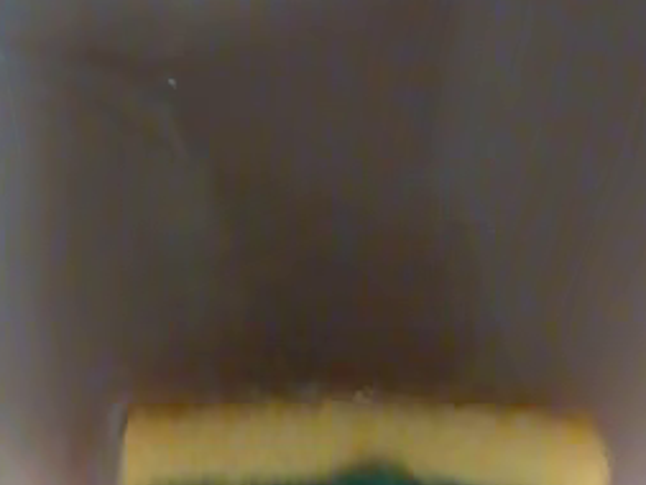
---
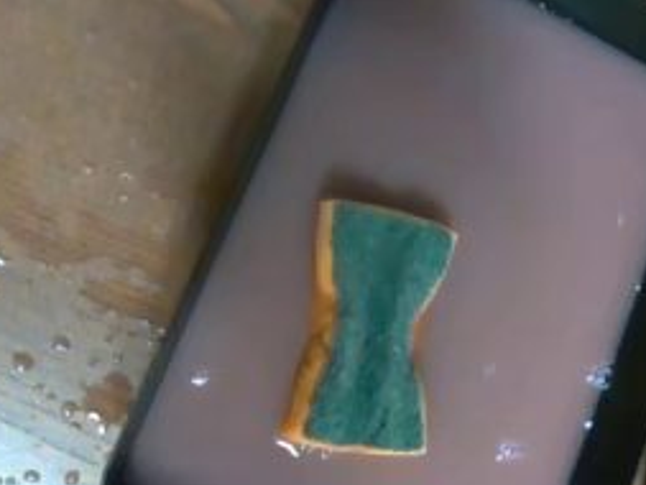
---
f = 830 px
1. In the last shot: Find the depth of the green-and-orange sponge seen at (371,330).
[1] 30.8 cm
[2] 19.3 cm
1
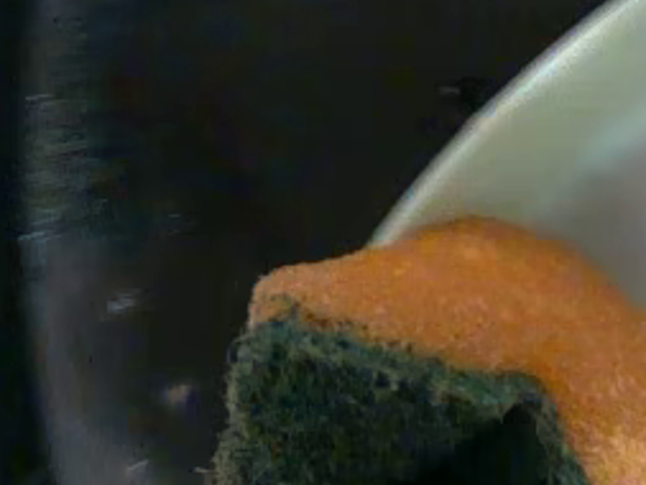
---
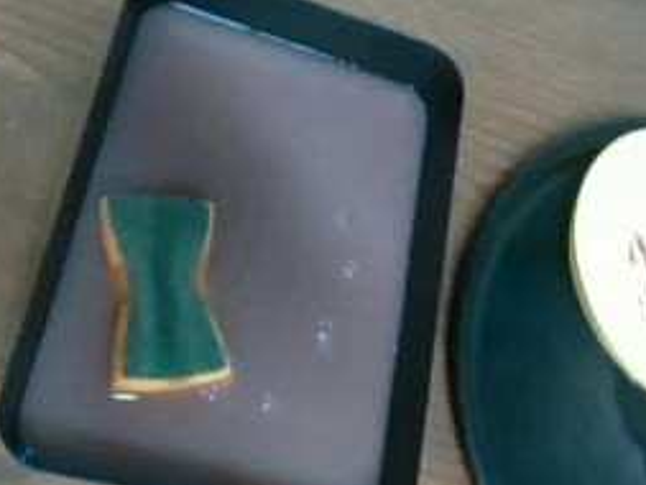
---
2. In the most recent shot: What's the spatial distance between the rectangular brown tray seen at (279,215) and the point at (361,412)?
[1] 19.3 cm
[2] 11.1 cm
2
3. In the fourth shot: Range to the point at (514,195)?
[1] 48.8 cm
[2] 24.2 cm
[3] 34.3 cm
1
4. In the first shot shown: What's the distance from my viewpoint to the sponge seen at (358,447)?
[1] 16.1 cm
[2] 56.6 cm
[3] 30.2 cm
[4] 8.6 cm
4
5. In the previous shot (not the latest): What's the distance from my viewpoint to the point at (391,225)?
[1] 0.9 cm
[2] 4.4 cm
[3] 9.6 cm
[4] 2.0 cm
3
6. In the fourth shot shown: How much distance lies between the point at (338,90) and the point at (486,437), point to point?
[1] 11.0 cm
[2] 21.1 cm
2
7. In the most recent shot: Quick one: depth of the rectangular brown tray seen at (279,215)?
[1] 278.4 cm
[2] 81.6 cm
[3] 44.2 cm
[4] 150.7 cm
3
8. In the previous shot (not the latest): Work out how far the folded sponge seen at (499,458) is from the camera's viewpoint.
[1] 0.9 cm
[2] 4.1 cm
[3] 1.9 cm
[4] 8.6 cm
4
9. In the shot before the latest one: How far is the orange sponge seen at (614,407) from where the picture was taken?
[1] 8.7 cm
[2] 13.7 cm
1
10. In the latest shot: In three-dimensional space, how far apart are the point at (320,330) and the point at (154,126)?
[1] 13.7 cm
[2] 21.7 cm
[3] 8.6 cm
1
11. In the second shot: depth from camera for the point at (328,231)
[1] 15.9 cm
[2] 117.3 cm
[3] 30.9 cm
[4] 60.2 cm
3
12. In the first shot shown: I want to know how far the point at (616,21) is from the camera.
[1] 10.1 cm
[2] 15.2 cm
1
